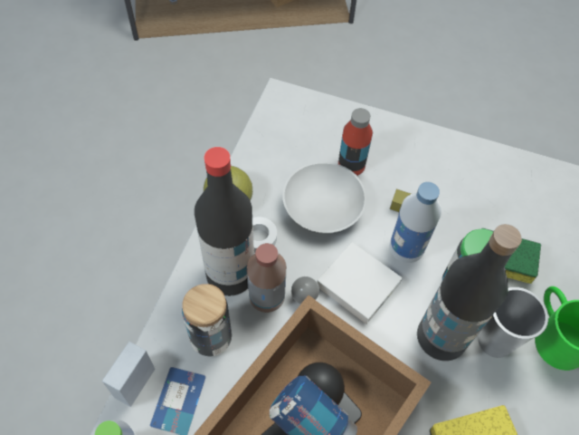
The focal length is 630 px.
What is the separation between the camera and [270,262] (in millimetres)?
842

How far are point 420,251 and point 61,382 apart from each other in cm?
109.2

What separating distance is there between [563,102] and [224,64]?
1177 mm

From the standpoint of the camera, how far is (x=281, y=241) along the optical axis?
101.6 cm

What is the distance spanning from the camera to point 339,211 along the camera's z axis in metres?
1.044

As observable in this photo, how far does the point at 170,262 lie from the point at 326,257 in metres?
0.913

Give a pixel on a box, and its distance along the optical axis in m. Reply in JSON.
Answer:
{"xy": [359, 282], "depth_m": 0.958}

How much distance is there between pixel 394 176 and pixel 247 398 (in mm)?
456

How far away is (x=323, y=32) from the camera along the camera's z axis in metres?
2.326

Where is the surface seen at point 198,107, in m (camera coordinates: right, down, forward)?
(-0.304, -0.368, 2.124)

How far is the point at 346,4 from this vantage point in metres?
2.395

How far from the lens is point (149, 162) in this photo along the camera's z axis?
200.1 centimetres

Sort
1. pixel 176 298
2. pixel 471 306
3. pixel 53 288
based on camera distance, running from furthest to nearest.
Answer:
pixel 53 288, pixel 176 298, pixel 471 306

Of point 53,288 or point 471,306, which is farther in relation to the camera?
point 53,288

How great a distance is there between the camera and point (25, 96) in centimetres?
212.7

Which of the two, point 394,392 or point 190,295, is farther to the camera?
point 394,392

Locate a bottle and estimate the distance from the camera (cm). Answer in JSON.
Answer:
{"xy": [415, 224], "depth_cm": 90.6}

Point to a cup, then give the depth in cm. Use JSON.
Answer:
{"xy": [516, 319], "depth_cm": 91.3}

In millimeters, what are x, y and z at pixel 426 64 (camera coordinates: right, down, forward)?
(487, -542, 2256)

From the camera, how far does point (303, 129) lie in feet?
3.729
